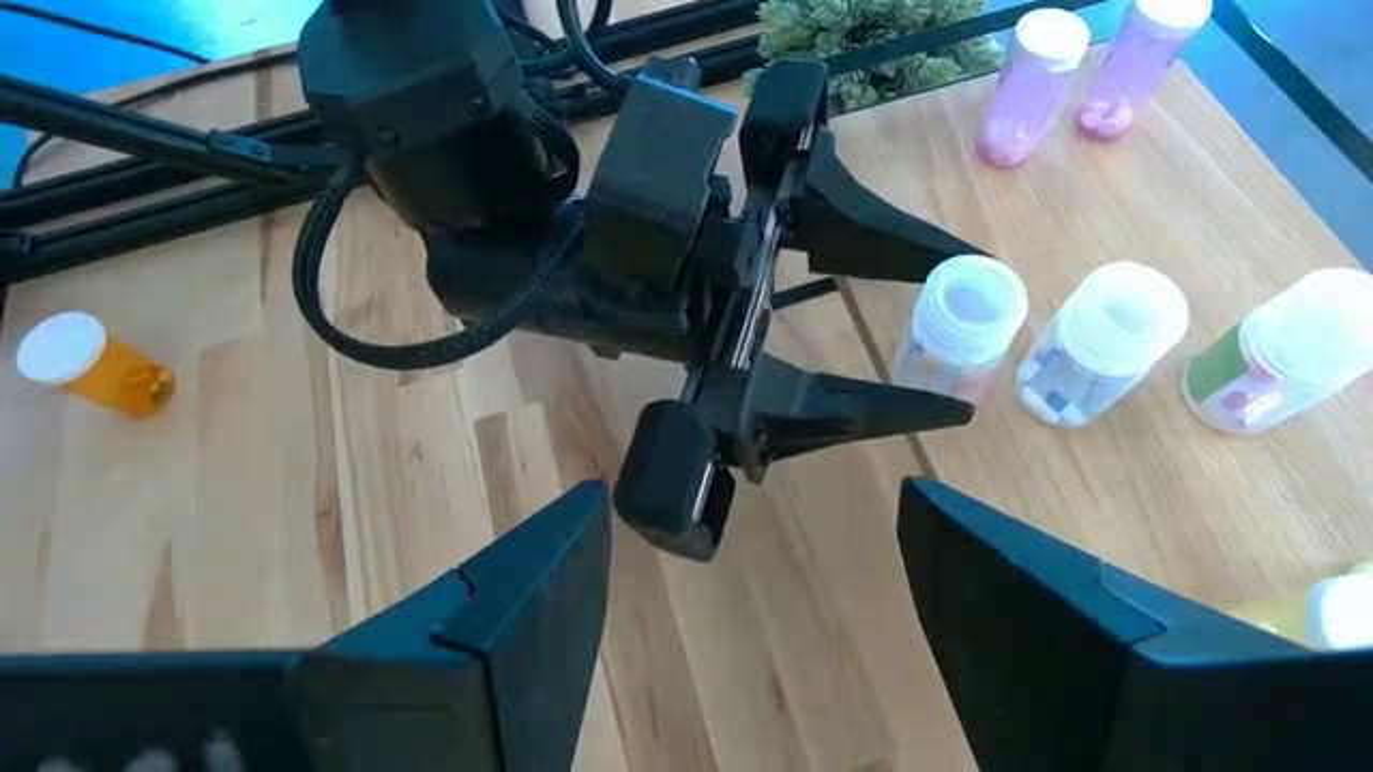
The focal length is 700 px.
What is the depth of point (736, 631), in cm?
37.3
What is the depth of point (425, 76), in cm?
18.8
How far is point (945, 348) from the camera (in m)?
0.227
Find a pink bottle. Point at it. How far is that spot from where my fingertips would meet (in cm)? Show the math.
Where the fingertips would meet: pixel (768, 506), depth: about 10.9 cm
Pink bottle: pixel (1103, 121), depth: about 30.5 cm
Ahead = object depth - fingertip depth = 30.5 - 10.9 = 19.6 cm
Right of the fingertips: about 16.8 cm
Down from the fingertips: about -13.7 cm
Total distance = sqrt(ahead^2 + right^2 + down^2) = sqrt(19.6^2 + 16.8^2 + (-13.7)^2) = 29.2 cm
